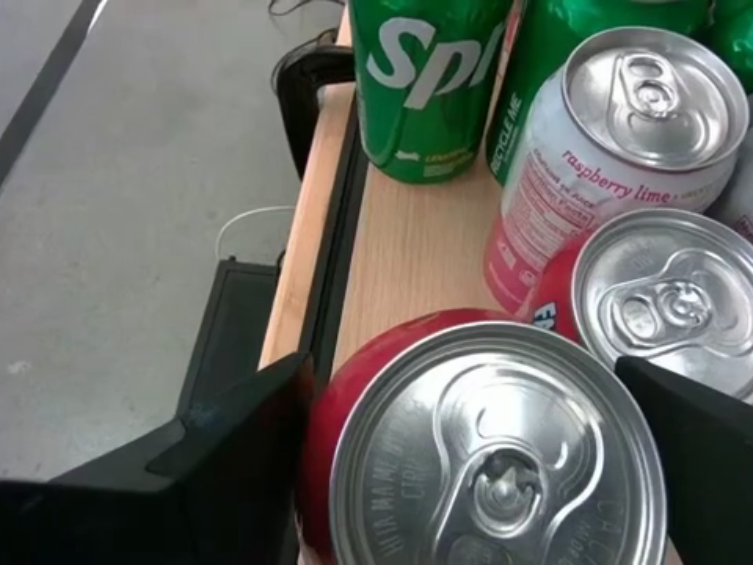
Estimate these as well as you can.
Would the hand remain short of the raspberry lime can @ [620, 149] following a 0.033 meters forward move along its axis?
Yes.
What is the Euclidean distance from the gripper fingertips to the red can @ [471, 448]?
3.2 centimeters.
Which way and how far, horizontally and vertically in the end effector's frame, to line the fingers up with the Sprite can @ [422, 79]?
Left: 0.9 centimeters; up: 6.4 centimeters.
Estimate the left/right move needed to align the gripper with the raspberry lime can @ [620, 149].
Right: 4.5 centimeters.
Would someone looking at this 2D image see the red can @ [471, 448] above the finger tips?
No.
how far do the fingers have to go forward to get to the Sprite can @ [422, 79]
11.7 centimeters.
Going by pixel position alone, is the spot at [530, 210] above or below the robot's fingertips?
Above.
